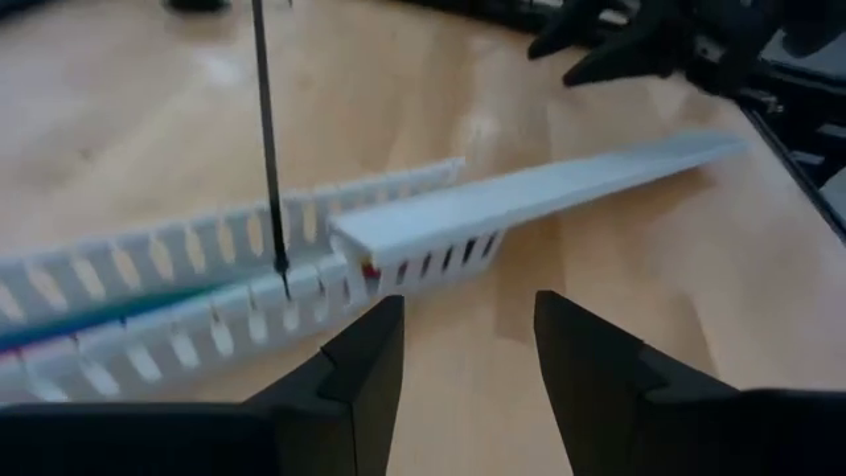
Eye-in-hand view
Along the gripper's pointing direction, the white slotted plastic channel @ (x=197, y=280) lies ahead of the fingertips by 9.7 centimeters.
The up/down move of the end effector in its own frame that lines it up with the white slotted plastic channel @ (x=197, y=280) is 3.6 centimeters down.
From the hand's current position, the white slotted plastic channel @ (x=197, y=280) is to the left.
